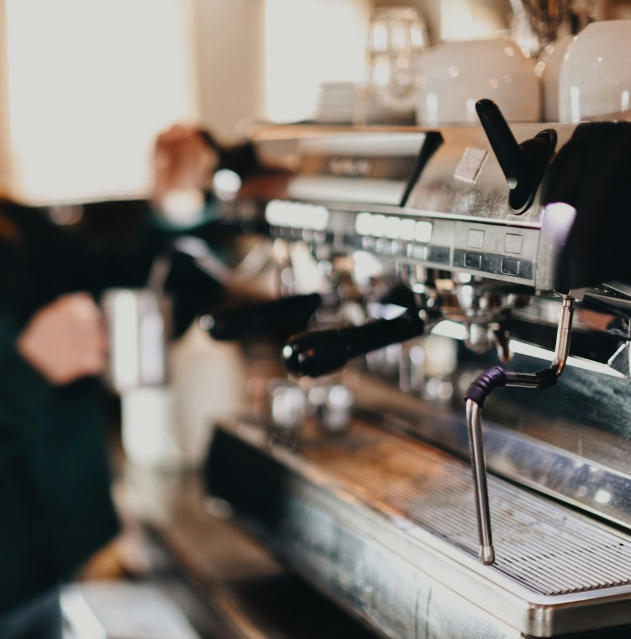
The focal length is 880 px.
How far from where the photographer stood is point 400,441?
1195 mm

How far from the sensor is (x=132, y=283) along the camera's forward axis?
1.96 meters

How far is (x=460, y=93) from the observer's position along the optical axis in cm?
87

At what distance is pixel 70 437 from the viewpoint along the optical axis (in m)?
1.56

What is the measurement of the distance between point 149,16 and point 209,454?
191cm

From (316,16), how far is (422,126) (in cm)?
131

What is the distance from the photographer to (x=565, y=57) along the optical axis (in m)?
0.77

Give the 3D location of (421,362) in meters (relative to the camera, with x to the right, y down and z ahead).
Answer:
(0.16, 0.06, 1.30)

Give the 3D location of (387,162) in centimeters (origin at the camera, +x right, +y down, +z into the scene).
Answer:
(8, -17, 95)

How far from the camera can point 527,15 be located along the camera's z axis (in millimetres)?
924

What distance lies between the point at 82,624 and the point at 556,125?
1147 millimetres

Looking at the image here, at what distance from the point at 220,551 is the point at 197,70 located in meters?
1.86

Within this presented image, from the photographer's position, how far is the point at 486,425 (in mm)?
1077

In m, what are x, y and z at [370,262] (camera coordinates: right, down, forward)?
(0.07, -0.07, 1.17)

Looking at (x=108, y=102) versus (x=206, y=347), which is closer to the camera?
(x=206, y=347)

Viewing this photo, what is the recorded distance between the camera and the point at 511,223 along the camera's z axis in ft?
2.37

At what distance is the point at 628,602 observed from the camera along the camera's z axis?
73cm

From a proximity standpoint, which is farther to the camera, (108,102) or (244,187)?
(108,102)

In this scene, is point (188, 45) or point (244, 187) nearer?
point (244, 187)

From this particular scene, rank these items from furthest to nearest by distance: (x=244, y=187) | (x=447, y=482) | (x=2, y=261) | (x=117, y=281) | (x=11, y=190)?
(x=11, y=190) > (x=117, y=281) > (x=2, y=261) > (x=244, y=187) > (x=447, y=482)

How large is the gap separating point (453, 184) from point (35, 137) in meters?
2.26

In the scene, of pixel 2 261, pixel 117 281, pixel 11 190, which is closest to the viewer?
pixel 2 261

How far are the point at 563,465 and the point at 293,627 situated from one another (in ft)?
1.38
